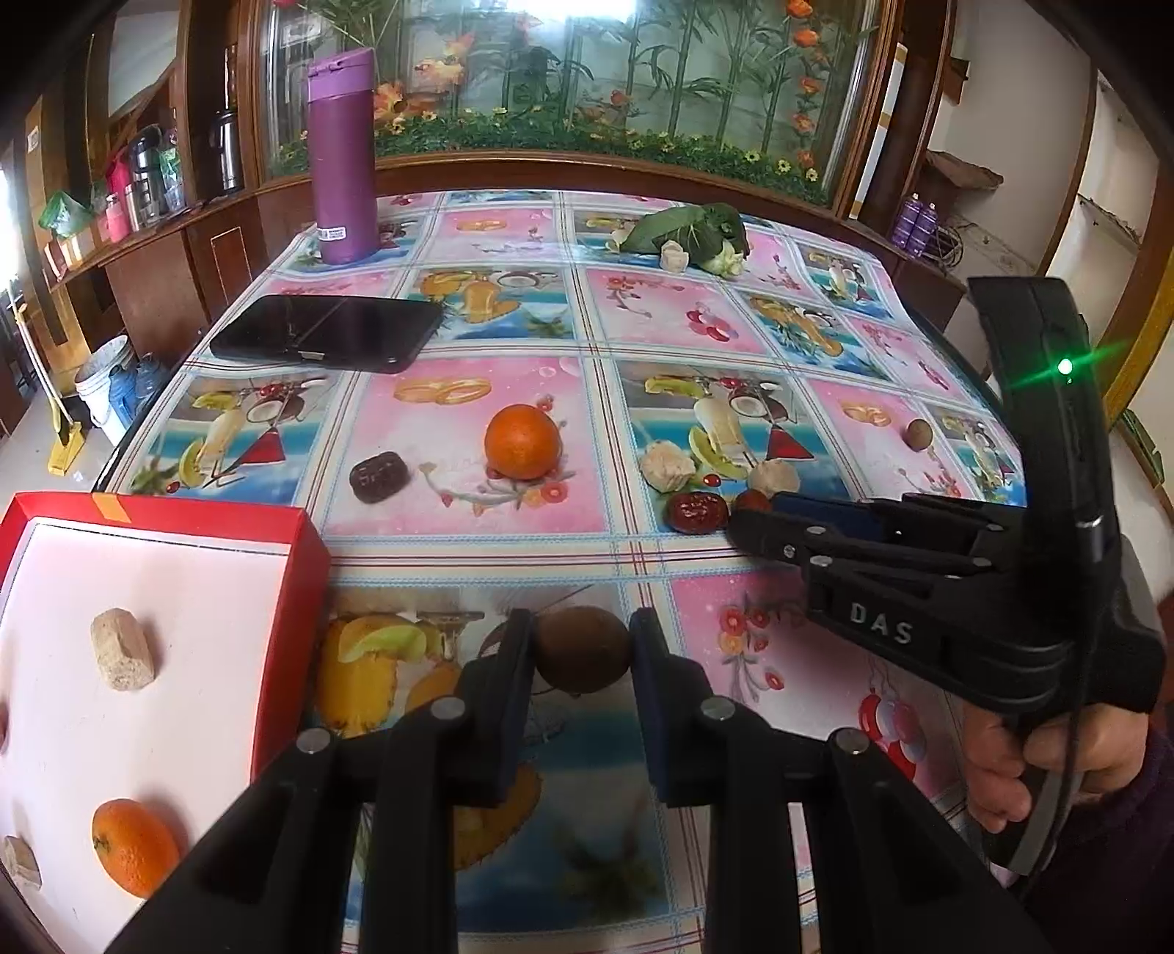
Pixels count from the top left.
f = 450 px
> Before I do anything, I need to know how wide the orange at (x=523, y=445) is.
0.032 m
